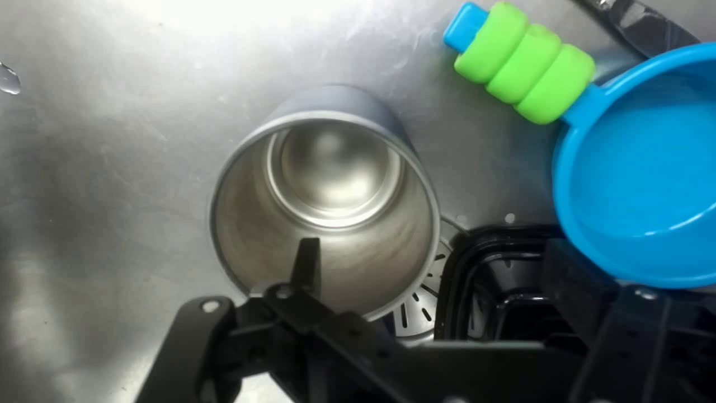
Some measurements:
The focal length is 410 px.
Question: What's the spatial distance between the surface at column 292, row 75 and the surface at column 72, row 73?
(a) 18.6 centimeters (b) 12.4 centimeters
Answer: (b) 12.4 centimeters

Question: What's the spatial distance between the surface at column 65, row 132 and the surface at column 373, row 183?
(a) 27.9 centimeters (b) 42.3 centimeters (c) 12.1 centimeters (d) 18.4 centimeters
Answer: (d) 18.4 centimeters

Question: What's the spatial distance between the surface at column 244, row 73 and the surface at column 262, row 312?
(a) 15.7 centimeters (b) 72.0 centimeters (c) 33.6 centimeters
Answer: (a) 15.7 centimeters

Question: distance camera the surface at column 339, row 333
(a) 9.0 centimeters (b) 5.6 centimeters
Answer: (a) 9.0 centimeters

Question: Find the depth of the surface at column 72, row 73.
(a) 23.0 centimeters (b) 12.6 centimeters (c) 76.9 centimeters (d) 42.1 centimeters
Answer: (a) 23.0 centimeters

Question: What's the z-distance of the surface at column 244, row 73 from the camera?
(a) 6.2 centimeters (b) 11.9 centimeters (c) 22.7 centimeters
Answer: (c) 22.7 centimeters

